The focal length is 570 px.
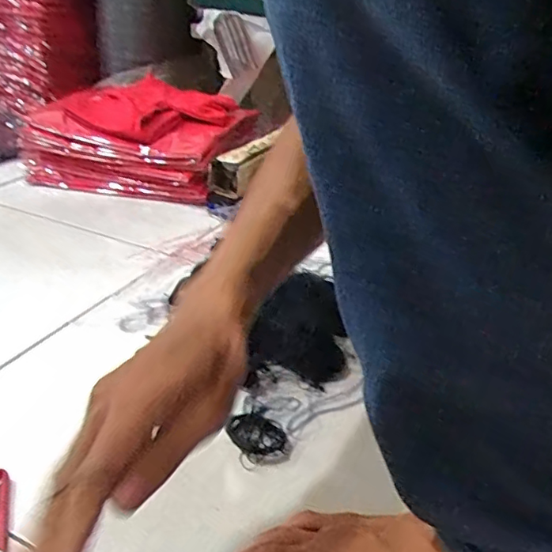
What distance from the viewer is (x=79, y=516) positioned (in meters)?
0.274

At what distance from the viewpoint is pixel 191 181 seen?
88.0cm

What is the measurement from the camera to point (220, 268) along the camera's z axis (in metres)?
0.380

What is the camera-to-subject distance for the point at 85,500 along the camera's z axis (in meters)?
0.275

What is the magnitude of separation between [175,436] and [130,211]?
66.2cm

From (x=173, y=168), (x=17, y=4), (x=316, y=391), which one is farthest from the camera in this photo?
(x=17, y=4)

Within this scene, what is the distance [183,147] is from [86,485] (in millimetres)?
689

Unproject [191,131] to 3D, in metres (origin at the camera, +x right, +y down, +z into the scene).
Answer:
(-0.133, -0.229, 0.904)

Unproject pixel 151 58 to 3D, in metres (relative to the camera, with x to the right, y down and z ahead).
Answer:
(-0.241, -0.421, 1.105)

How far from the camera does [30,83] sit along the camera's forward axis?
46.72 inches

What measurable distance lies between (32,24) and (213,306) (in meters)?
1.035

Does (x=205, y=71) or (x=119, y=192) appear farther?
(x=205, y=71)

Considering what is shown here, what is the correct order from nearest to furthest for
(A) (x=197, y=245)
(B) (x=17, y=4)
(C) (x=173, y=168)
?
(A) (x=197, y=245) < (C) (x=173, y=168) < (B) (x=17, y=4)

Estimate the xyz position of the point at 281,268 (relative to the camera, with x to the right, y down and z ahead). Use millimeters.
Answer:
(4, -5, 395)

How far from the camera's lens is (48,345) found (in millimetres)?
590

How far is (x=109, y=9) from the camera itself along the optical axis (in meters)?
1.109

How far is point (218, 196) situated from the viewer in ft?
3.021

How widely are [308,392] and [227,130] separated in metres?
0.569

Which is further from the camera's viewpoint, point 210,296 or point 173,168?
point 173,168

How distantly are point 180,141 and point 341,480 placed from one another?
0.609 metres

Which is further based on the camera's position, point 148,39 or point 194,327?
point 148,39

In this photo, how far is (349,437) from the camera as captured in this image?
0.487m

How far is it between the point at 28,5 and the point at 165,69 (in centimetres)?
29.3
